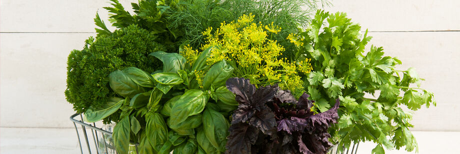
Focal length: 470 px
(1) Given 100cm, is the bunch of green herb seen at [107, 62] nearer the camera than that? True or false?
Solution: True.
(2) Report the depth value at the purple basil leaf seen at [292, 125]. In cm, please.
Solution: 56.5cm.
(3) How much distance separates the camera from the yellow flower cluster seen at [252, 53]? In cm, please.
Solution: 62.1cm.
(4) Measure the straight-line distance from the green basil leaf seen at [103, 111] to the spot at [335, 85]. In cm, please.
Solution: 32.2cm.
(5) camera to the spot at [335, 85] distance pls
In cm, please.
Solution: 65.2cm.
